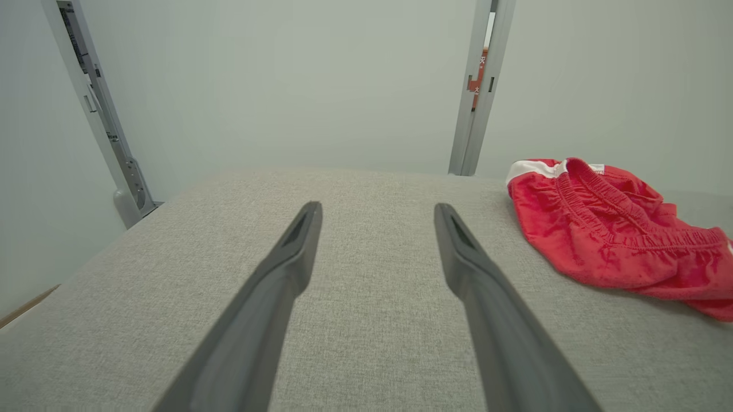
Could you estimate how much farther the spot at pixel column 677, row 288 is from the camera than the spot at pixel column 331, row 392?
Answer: 3.8 cm.
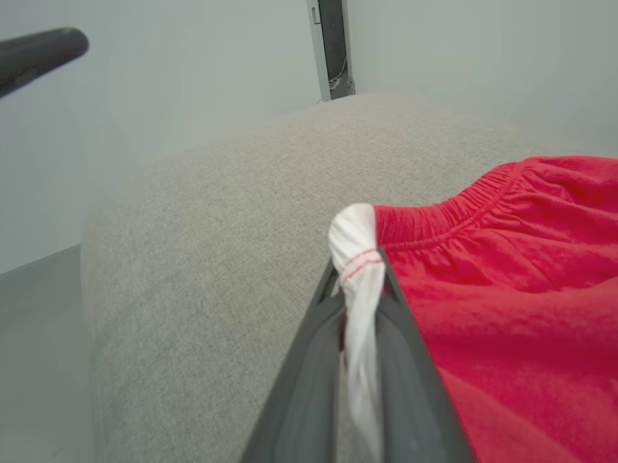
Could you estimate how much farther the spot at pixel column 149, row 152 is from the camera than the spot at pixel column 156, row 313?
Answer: 55.6 cm.
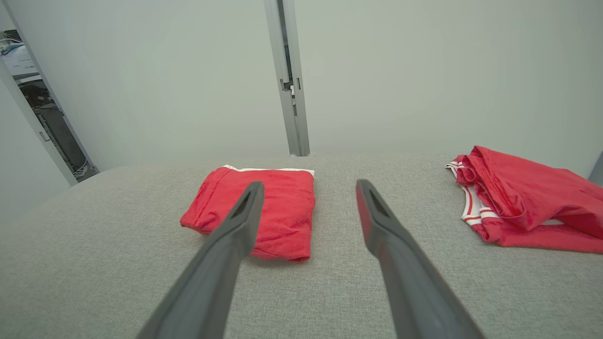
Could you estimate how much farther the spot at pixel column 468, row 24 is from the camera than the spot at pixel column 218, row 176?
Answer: 23.3 cm.
